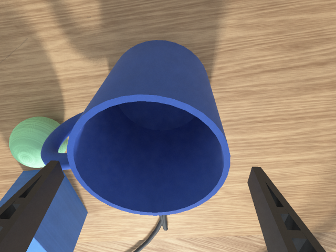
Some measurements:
Input: How far does the camera sit from the block near (56, 218)? Write numbers in words.
Output: Twenty-two centimetres.
Input: Please give distance of the ball near (32, 140) from the point at (161, 133). Write numbers in words.
Output: Ten centimetres.
Input: What is the Euclidean distance between the block near (56, 218) and the point at (96, 119)? Write numbers in words.
Output: Fourteen centimetres.
